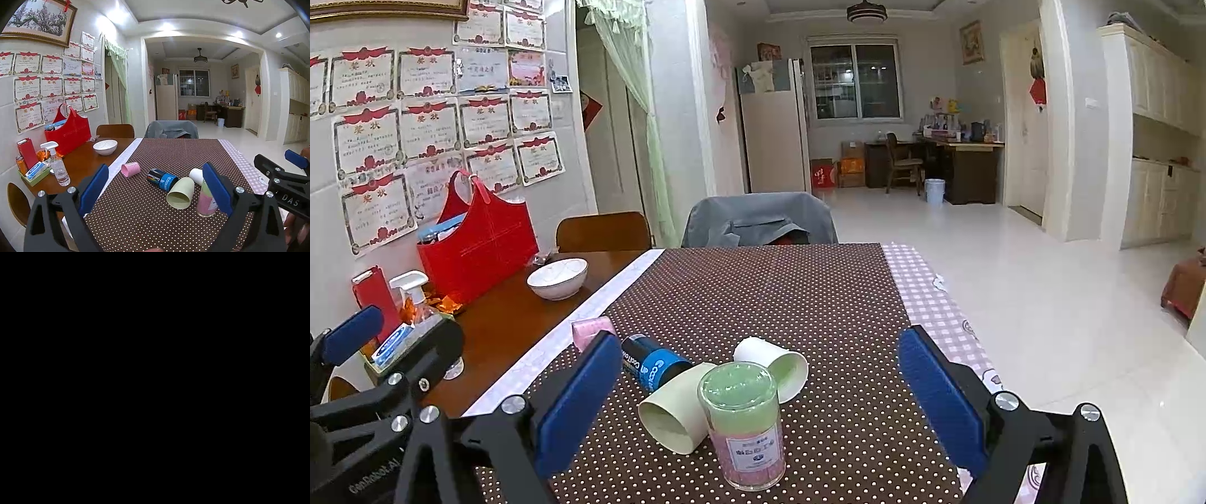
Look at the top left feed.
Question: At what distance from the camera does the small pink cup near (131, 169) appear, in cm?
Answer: Looking through the camera, the small pink cup near (131, 169) is about 44.8 centimeters away.

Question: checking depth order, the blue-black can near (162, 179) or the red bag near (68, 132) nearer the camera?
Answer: Of the blue-black can near (162, 179) and the red bag near (68, 132), the shallower in depth is the blue-black can.

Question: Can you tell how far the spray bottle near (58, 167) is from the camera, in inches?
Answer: Along the camera's viewing axis, the spray bottle near (58, 167) is 14.3 inches out.

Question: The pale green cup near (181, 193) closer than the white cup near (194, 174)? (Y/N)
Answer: Y

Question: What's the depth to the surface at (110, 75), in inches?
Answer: The surface at (110, 75) lies at roughly 83.2 inches from the camera.

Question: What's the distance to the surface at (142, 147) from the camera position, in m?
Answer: The distance from the camera to the surface at (142, 147) is 0.727 meters.

